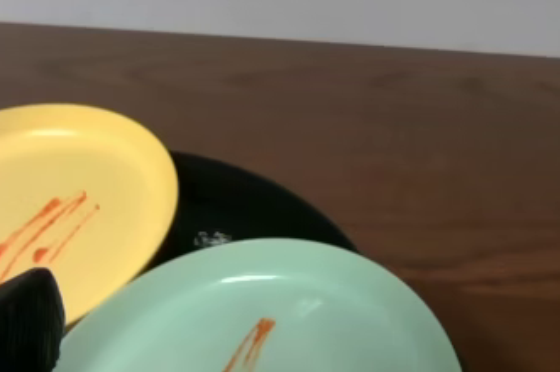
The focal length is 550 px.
For alignment with the yellow plate seen at (x=34, y=186), what lateral step should the arm take, in mm? A rough figure will do.
left 188 mm
Is the yellow plate seen at (x=34, y=186) still farther away than 500 mm along the line the tool tip is pointing? Write 1 for yes and 0 for no.
0
